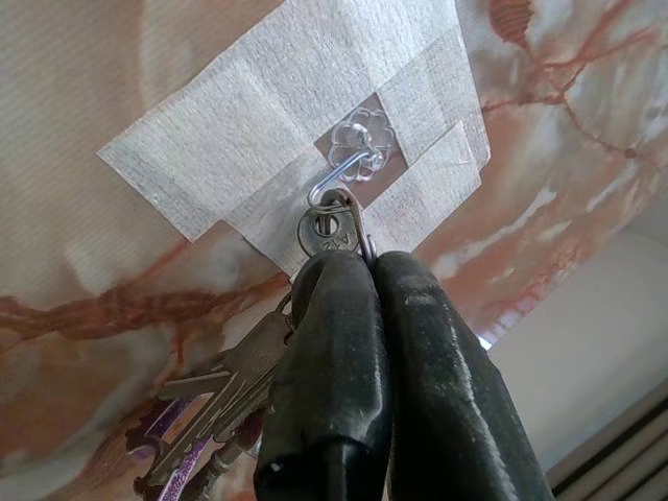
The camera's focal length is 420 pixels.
Query: From where this photo was taken, how far away is point x=185, y=373? No need to be exact. Spell it out.
Result: One hundred forty-three millimetres
Query: What is the Euclidean distance between point x=314, y=238 and point x=65, y=123? No need to be exact. Spell it out.
Result: Seventy-four millimetres
Query: Point x=65, y=123 — depth? No need to be exact. Spell it out.
Result: Eighty-seven millimetres
